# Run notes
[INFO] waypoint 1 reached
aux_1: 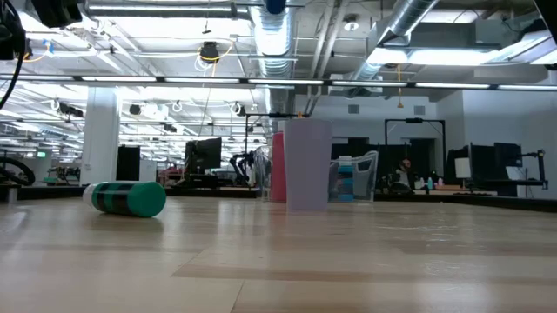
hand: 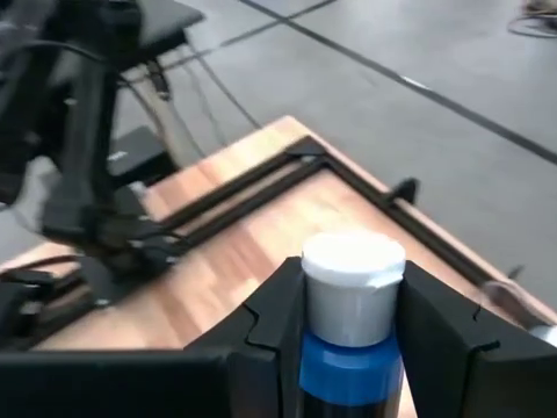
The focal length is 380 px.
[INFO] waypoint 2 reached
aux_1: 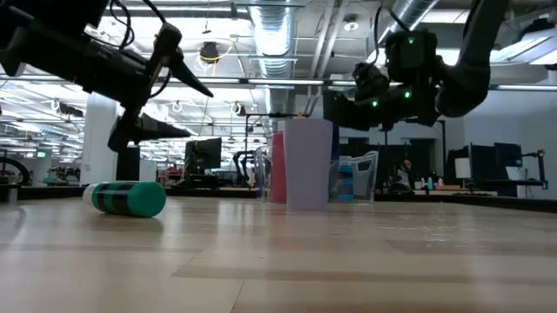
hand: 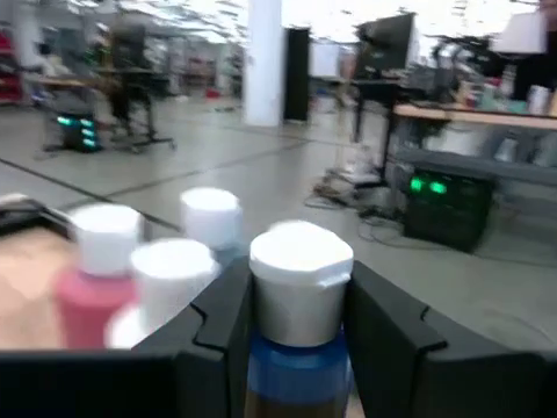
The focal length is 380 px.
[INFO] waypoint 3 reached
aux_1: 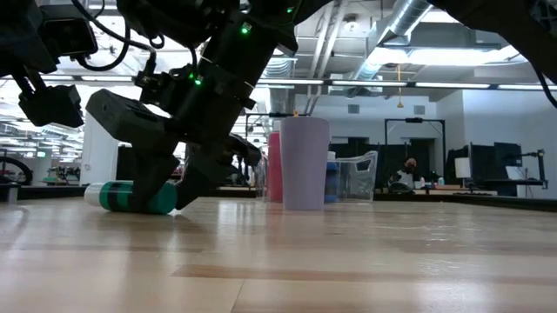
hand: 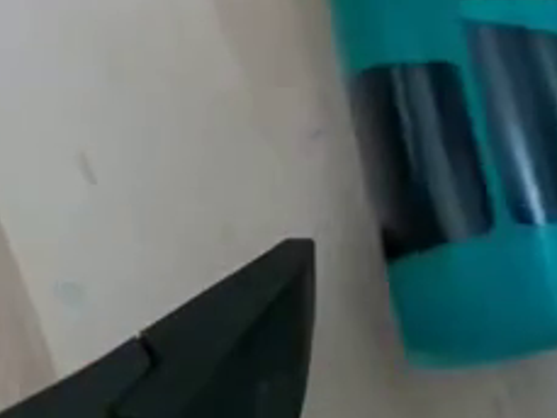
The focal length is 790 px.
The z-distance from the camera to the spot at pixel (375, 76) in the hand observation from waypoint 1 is 239.0 cm.
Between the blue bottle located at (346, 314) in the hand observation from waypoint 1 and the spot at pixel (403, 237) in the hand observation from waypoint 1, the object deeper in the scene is the spot at pixel (403, 237) in the hand observation from waypoint 1.
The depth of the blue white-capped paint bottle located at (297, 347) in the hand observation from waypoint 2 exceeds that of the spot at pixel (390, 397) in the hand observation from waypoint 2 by 2.2 cm.
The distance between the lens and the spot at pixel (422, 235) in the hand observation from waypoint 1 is 54.7 cm.
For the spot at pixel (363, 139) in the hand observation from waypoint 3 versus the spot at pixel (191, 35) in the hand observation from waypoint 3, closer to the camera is the spot at pixel (363, 139) in the hand observation from waypoint 3.
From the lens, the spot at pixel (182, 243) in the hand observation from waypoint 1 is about 60.3 cm away.
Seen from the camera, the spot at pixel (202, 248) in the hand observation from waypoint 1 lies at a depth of 60.8 cm.
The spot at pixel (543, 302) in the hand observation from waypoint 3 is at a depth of 7.9 cm.
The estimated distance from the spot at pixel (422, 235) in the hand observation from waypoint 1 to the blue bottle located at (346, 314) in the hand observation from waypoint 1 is 50.2 cm.
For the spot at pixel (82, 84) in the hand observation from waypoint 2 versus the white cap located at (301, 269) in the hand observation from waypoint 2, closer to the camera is the white cap located at (301, 269) in the hand observation from waypoint 2.
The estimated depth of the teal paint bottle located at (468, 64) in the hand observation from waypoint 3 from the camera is 8.4 cm.
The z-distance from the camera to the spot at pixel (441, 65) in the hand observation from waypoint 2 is 290.9 cm.
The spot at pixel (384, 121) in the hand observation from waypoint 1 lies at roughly 209.0 cm from the camera.
